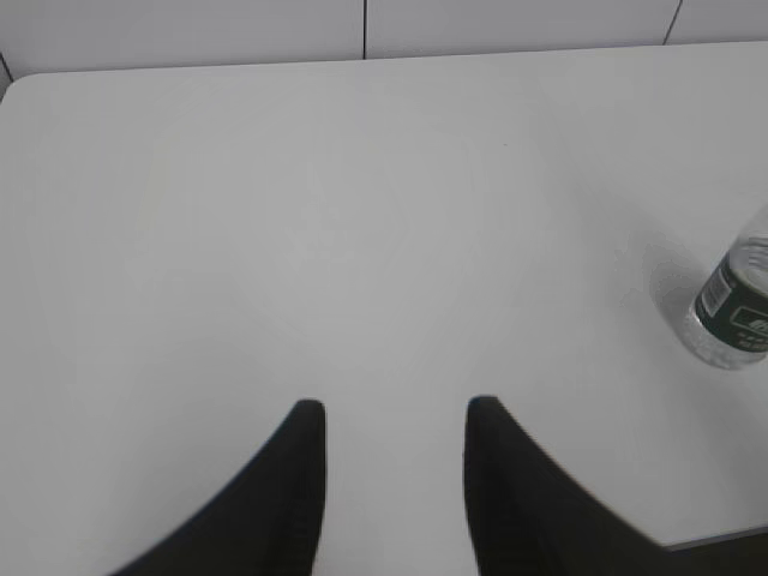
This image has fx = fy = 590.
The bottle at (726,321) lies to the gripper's right.
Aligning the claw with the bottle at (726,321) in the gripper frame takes 231 millimeters to the right and 105 millimeters down.
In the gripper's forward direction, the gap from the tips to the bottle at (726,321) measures 272 millimeters.
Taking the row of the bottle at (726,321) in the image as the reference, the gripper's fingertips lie below it.
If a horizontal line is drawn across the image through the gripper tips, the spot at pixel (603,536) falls below it.
